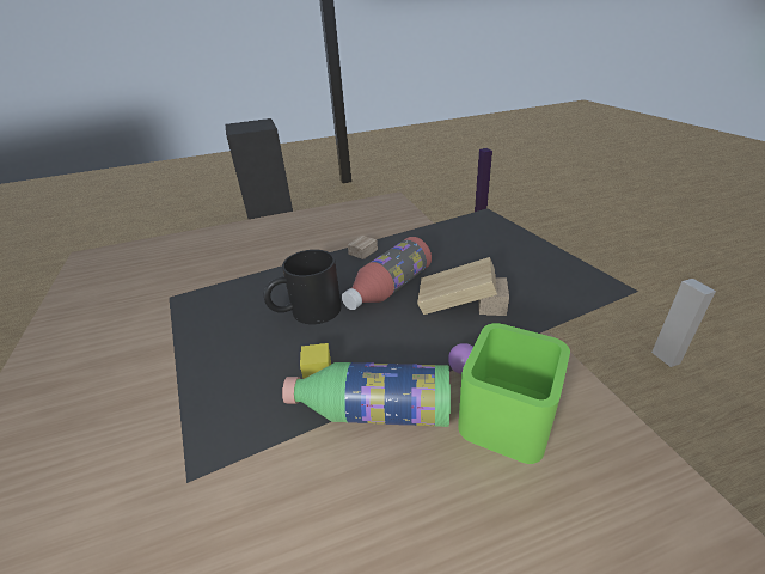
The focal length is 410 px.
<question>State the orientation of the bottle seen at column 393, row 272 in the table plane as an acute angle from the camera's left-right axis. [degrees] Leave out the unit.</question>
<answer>50</answer>
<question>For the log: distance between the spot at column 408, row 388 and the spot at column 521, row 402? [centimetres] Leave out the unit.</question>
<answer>11.5</answer>
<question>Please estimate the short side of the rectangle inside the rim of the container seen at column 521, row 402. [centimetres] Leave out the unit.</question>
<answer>7.5</answer>
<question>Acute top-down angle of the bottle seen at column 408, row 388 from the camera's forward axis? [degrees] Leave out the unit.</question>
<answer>82</answer>
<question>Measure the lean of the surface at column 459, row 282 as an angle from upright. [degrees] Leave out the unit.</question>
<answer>67</answer>
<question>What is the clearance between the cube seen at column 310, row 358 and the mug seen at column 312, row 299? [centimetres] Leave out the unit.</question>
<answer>8.5</answer>
